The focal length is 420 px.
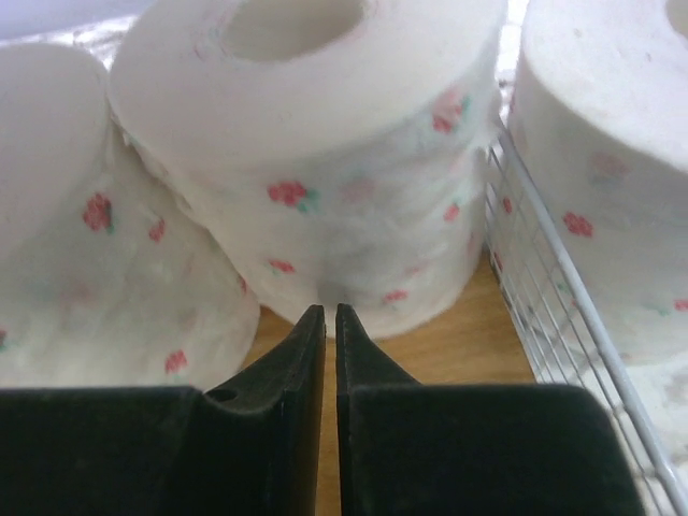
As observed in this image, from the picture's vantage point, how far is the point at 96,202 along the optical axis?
4.29 inches

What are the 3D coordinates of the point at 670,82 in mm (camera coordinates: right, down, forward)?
(72, -40, 93)

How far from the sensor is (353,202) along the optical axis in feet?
0.340

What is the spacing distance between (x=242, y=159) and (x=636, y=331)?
0.476ft

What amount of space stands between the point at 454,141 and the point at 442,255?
0.165 feet

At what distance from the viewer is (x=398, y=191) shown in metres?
0.105

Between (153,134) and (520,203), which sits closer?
(153,134)

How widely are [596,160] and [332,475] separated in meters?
0.142

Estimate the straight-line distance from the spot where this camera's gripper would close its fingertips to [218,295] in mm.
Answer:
51

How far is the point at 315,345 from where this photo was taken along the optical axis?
4.69 inches

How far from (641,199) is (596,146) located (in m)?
0.017

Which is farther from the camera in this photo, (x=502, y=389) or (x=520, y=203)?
(x=520, y=203)

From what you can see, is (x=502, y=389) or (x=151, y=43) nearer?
(x=502, y=389)

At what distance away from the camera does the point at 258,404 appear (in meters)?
0.066

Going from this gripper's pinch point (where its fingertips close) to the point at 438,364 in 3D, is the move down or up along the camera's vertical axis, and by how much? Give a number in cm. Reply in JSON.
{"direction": "down", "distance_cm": 2.3}

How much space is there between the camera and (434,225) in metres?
0.127

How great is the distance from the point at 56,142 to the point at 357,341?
0.096m

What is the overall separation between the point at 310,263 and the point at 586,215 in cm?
8.0

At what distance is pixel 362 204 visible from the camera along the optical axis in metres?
0.105

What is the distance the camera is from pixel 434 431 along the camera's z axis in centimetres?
3.1

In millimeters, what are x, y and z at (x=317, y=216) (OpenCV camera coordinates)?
(-7, -11, 107)

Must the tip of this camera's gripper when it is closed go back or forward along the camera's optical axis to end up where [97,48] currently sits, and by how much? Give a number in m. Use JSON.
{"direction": "forward", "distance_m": 0.239}

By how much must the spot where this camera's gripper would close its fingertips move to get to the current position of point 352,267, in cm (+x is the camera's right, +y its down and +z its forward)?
(0.8, -1.8, -1.9)

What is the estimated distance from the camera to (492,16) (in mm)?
97

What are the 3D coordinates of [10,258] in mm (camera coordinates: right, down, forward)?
(-78, 0, 97)

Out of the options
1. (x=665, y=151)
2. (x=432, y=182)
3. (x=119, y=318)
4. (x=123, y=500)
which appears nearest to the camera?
(x=123, y=500)

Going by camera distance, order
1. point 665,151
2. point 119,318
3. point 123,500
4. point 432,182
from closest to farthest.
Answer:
1. point 123,500
2. point 665,151
3. point 432,182
4. point 119,318
